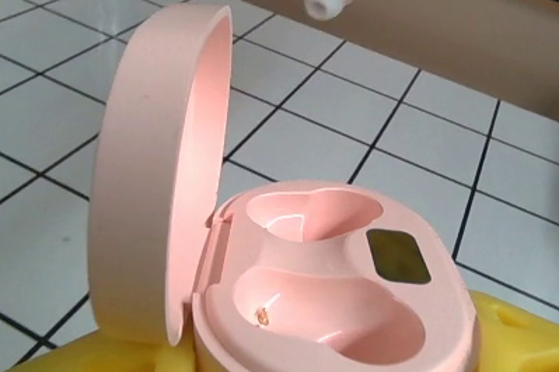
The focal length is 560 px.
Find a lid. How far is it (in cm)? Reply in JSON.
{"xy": [159, 158], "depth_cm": 5.8}
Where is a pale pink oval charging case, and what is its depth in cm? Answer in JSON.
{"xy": [324, 297], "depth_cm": 7.9}
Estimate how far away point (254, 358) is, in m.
0.063
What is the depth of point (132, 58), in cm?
6.4
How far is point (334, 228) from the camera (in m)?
0.109
